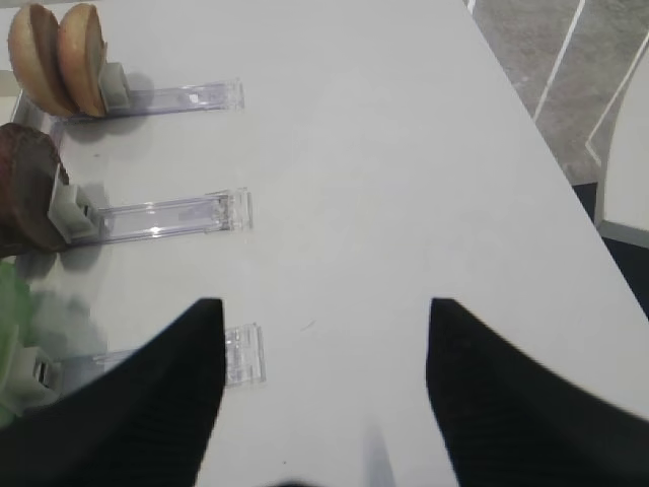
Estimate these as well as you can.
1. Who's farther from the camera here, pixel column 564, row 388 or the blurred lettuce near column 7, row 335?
The blurred lettuce near column 7, row 335 sits farther back.
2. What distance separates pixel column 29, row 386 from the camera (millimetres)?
Roughly 259 millimetres from the viewpoint.
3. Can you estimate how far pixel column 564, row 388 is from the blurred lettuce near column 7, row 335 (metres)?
Roughly 0.273 metres in a straight line.
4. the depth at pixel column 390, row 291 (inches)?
It's 13.4 inches away.
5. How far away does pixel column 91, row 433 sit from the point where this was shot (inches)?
Approximately 2.5 inches.
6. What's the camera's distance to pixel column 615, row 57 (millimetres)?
I'd say 1746 millimetres.
